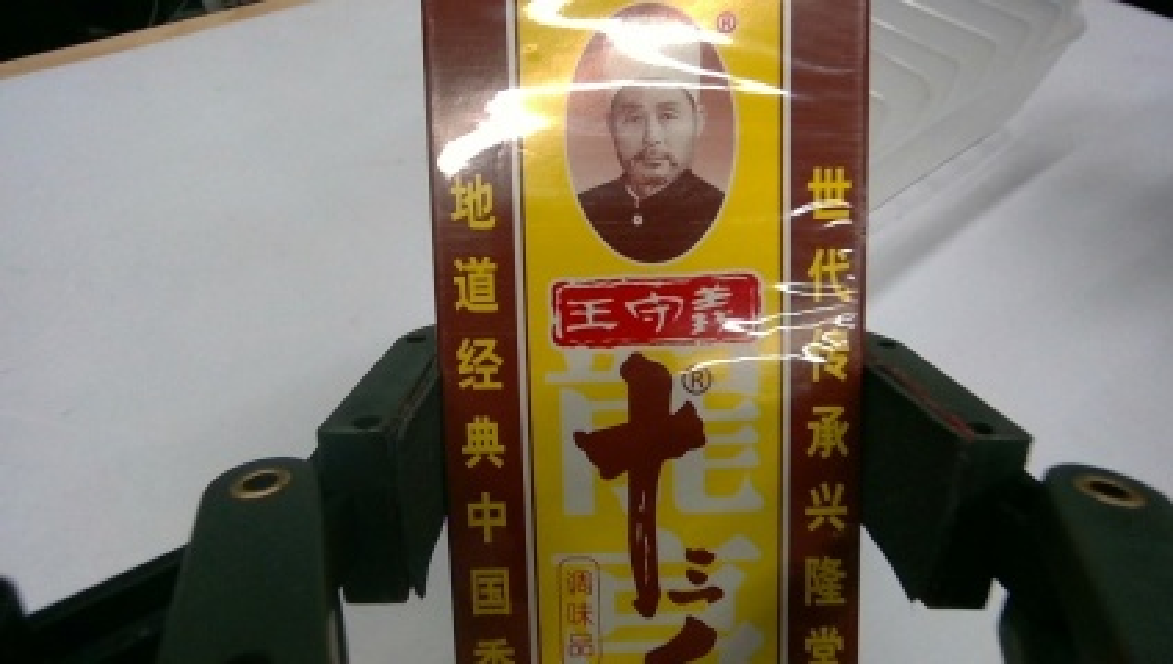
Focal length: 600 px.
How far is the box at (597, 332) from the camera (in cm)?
7.4
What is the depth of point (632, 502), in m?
0.075
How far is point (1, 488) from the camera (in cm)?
18.1
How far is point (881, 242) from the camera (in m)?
0.257
